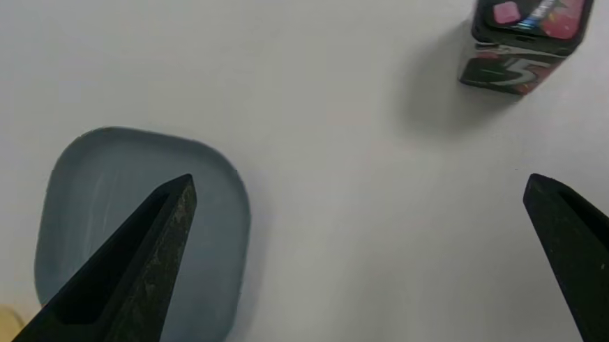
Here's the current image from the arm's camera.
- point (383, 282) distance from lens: 251 millimeters
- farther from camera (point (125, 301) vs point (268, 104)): Point (268, 104)
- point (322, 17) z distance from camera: 273 millimeters
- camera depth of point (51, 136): 314 millimeters
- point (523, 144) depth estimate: 239 millimeters
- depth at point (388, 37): 263 millimeters
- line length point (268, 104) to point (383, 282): 125 millimeters
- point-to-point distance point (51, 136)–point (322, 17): 199 millimeters
